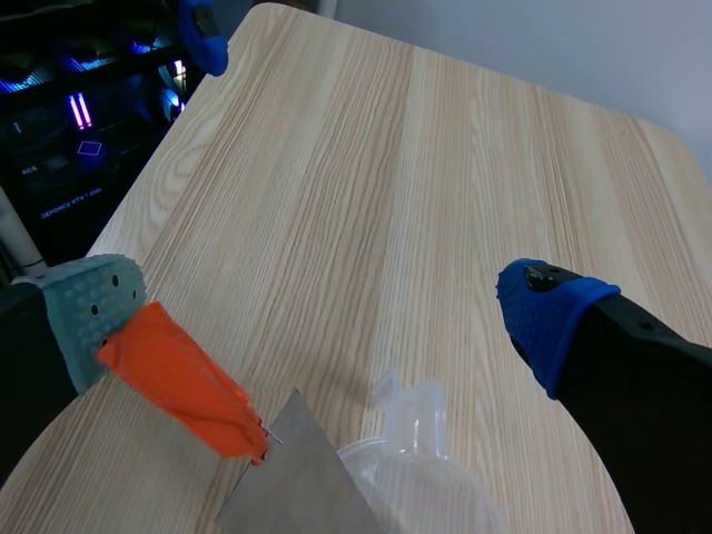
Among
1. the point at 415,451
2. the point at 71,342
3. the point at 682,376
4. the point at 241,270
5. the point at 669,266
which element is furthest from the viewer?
the point at 669,266

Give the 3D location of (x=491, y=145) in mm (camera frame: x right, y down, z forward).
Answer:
(139, -129, 470)

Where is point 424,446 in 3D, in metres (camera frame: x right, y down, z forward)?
(0.038, 0.114, 0.271)

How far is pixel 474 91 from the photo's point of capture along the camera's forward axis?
525 mm

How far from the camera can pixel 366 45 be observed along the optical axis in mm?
528

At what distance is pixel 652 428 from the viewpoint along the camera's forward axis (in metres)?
0.071

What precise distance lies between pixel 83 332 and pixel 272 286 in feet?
0.730

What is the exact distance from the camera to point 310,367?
284 mm

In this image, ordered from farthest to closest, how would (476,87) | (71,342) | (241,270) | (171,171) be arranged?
(476,87)
(171,171)
(241,270)
(71,342)

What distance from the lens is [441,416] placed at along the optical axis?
0.284 m

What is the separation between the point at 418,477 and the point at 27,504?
0.669 feet

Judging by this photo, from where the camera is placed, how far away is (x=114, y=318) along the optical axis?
0.099m

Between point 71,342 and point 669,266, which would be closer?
point 71,342

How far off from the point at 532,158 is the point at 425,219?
0.176m

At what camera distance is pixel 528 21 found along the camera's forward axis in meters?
0.641

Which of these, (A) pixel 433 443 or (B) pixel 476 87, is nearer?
(A) pixel 433 443

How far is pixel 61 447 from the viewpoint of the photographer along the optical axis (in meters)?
0.227

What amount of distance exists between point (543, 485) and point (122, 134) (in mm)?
1013

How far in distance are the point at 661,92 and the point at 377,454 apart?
612 millimetres

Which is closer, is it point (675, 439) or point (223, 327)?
point (675, 439)

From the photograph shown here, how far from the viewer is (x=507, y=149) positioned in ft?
1.549

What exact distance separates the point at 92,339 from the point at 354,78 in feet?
1.483

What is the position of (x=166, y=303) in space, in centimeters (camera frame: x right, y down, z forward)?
(-13.0, 2.6, 28.7)
